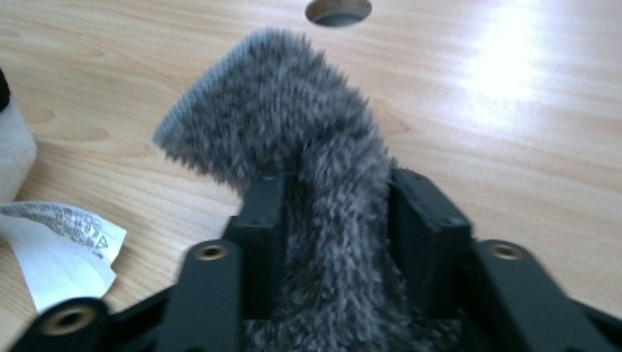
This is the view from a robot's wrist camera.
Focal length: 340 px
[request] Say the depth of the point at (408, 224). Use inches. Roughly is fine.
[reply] 3 in from the camera.
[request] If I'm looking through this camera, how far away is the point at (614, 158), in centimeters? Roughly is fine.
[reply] 16 cm, roughly.
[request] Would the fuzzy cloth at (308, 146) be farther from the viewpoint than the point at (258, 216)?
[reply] Yes.
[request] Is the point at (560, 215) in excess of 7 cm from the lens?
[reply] Yes.
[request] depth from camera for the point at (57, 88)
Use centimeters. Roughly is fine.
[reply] Close to 24 cm.
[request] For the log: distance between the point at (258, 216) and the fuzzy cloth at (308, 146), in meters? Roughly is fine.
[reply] Roughly 0.04 m in a straight line.
